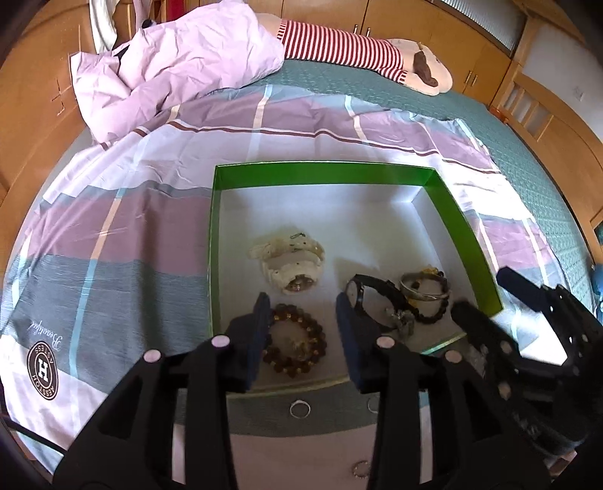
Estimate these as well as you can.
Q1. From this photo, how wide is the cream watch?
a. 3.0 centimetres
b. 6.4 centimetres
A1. b

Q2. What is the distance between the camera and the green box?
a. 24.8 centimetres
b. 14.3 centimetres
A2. a

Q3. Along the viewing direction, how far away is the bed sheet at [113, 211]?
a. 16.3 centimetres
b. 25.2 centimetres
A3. b

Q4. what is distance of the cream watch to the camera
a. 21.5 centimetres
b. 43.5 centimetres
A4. a

